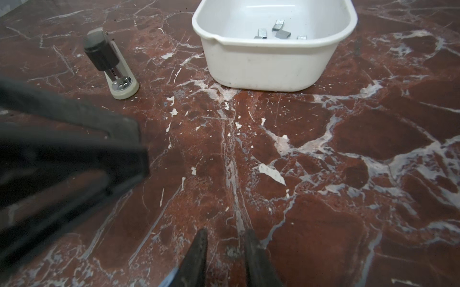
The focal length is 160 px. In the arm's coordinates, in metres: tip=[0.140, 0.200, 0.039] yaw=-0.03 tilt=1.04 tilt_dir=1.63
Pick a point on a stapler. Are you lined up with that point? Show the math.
Stapler: pixel (109, 64)
Spot straight below the gripper: (229, 241)
Gap right in the image ≈ -0.133 m
Gap up in the image ≈ 0.171 m
Image right, in the arm's axes = (cos(yaw), sin(yaw)) = (cos(-0.03), sin(-0.03)) = (1.000, -0.030)
Image up, in the arm's axes = (-sin(yaw), cos(yaw)) = (0.030, 1.000)
Move = gap right × image right + gap up × image up = -0.133 × (1.000, -0.030) + 0.171 × (0.030, 1.000) = (-0.128, 0.175) m
New position = tip + move = (0.140, 0.200) + (-0.128, 0.175) = (0.012, 0.375) m
Length of the move = √((-0.128)² + 0.175²) = 0.217 m
Lined up (within 0.02 m)? 0.217 ≥ 0.02, so no
